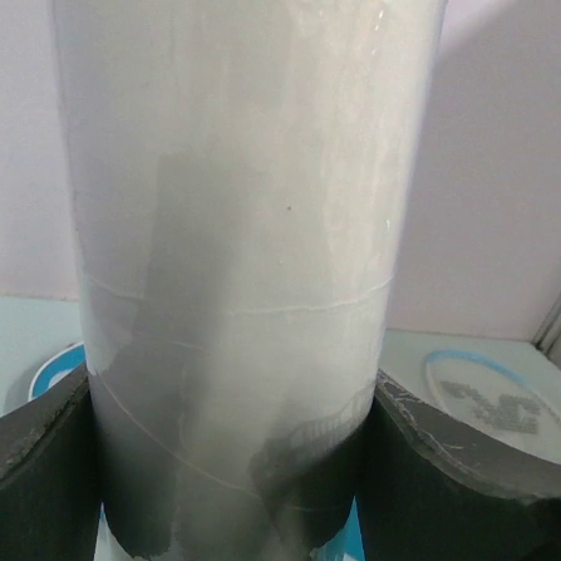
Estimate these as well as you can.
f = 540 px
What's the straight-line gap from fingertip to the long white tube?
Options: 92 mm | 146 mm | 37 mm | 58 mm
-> 92 mm
